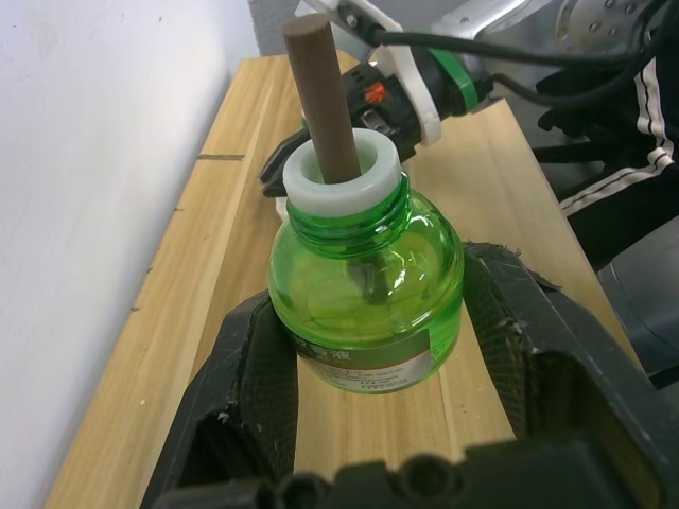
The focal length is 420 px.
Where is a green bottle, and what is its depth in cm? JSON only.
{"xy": [366, 267], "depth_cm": 7.8}
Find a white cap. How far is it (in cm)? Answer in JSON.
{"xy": [316, 198], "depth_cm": 7.0}
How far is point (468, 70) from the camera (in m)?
0.246
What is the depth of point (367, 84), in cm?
24.7
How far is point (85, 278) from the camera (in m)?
0.270
